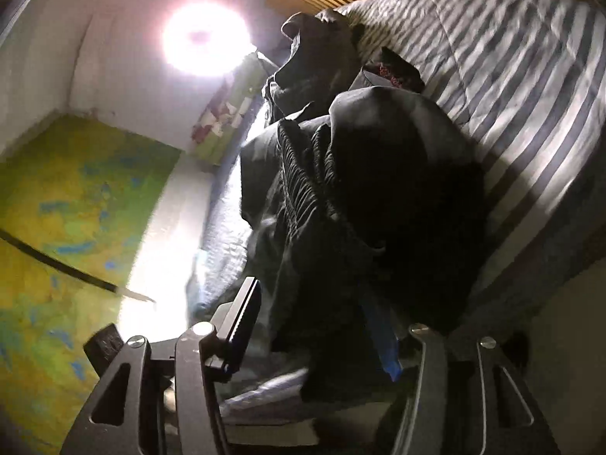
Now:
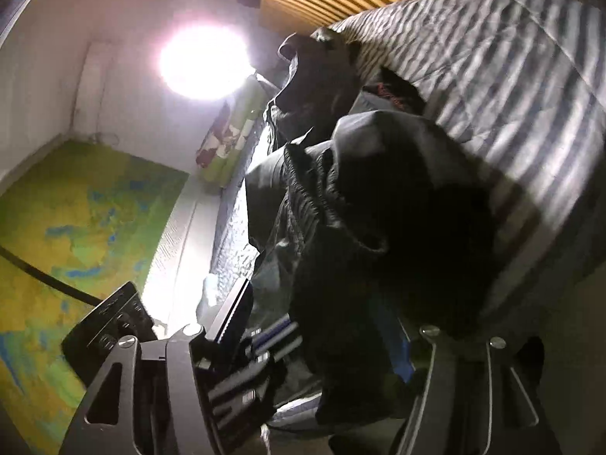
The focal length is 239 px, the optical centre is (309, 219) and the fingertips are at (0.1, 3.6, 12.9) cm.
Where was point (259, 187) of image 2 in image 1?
[253, 160]
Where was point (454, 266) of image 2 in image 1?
[446, 242]
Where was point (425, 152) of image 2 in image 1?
[422, 127]
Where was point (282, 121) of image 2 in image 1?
[280, 97]
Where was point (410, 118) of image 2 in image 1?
[409, 94]
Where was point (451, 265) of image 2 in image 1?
[443, 241]
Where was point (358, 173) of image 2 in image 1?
[353, 145]
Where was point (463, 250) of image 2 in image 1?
[455, 228]
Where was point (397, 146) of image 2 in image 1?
[394, 120]
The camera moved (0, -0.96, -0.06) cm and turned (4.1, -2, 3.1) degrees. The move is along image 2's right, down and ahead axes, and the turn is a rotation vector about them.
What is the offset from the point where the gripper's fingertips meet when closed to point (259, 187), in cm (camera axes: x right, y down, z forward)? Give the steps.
Match in image 1: (253, 160)
Lens distortion: small
Without the rotation = (253, 160) rotated by (-4.1, 2, -3.1) degrees = (260, 181)
Disparity in y = 181 - 187 = -6 px, too small to triangulate
Depth by eye ≈ 29.8 cm
Right of the camera ≈ -6.4 cm
Down from the camera ≈ -4.1 cm
Offset = (right, down, depth) - fingertips = (-6.4, -4.1, 29.8) - (0.1, 3.6, 12.9) = (-6.5, -7.7, 16.9) cm
Between the fingers? no
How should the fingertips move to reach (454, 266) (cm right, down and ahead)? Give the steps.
Match in image 1: (446, 242)
Lens distortion: too large to triangulate
Depth by eye ≈ 11.6 cm
Right of the camera ≈ 8.3 cm
Down from the camera ≈ 2.6 cm
Offset = (right, down, depth) - fingertips = (8.3, 2.6, 11.6) - (0.1, 3.6, 12.9) = (8.2, -1.0, -1.3) cm
Between the fingers? no
